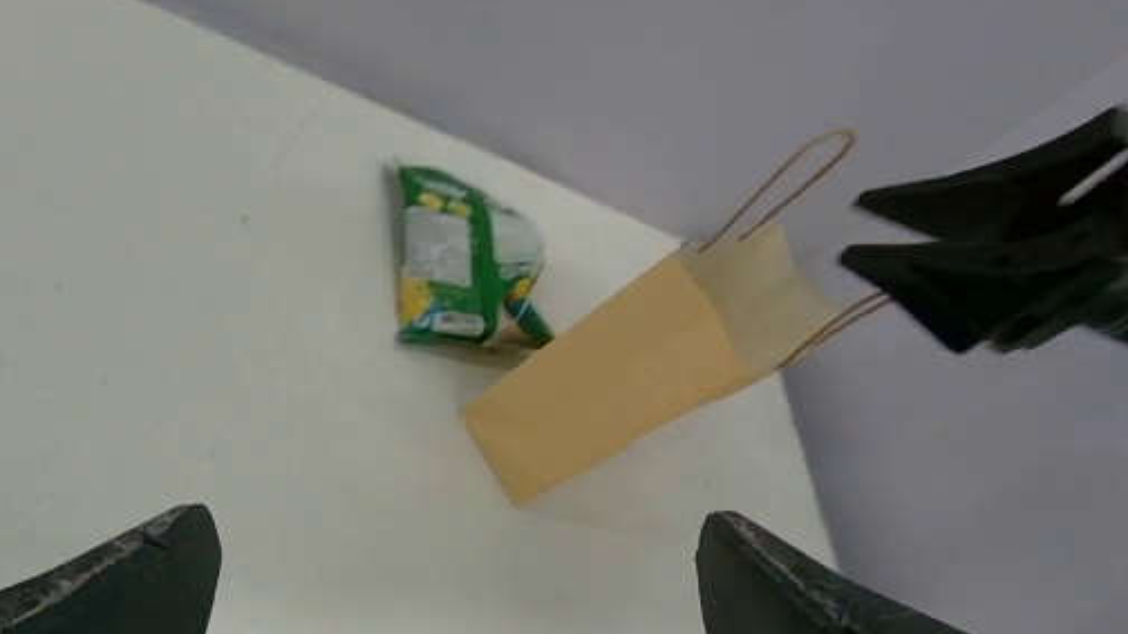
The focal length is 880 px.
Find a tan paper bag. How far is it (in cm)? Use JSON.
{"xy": [549, 411], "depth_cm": 57.5}
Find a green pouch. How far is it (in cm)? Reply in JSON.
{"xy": [473, 254], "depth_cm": 66.4}
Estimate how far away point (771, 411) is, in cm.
88.7
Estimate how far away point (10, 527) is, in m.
0.424
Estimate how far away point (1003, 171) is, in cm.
41.9
